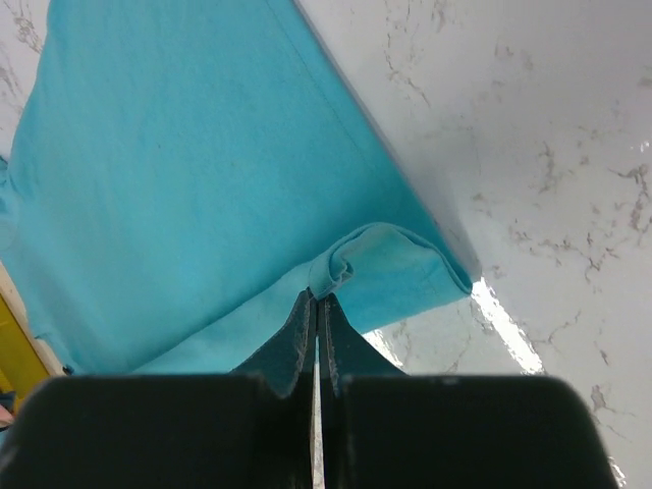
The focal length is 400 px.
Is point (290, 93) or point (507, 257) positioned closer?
point (507, 257)

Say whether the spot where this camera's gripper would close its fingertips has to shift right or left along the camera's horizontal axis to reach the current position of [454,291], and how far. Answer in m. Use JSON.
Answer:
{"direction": "right", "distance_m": 0.064}

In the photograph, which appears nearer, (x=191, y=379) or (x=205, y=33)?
(x=191, y=379)

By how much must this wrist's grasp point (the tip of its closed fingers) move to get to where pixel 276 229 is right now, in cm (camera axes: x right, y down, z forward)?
(-2.8, -3.0, 9.9)

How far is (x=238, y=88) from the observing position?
0.228 m

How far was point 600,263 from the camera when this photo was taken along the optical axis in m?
0.155

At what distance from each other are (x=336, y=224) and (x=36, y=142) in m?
0.356

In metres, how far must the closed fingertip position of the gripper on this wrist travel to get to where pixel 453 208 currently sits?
0.078

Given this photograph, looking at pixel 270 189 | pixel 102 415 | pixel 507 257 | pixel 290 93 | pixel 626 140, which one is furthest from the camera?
pixel 270 189

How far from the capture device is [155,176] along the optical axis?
0.302 metres

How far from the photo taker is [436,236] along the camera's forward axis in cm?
19.0

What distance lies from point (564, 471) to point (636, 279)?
0.158m

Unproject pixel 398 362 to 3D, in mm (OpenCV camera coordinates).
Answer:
(43, 67, 229)

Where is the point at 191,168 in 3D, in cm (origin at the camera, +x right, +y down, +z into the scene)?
(-9.2, -5.3, 27.6)

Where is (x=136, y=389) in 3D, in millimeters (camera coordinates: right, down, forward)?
(-16, 12, 33)

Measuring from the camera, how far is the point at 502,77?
0.502ft

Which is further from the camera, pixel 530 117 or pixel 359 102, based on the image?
pixel 359 102

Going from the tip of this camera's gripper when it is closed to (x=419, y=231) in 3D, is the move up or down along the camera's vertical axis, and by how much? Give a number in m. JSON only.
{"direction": "up", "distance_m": 0.027}

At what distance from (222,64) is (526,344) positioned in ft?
0.718

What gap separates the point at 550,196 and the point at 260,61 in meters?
0.158

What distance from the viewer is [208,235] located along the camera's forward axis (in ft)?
0.948

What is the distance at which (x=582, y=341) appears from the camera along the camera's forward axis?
16.9 cm

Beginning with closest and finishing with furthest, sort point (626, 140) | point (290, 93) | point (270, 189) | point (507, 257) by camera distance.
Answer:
1. point (626, 140)
2. point (507, 257)
3. point (290, 93)
4. point (270, 189)

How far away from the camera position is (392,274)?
0.202 m

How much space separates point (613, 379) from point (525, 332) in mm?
38

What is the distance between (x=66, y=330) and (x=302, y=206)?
0.469m

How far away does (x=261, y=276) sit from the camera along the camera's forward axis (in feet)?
0.888
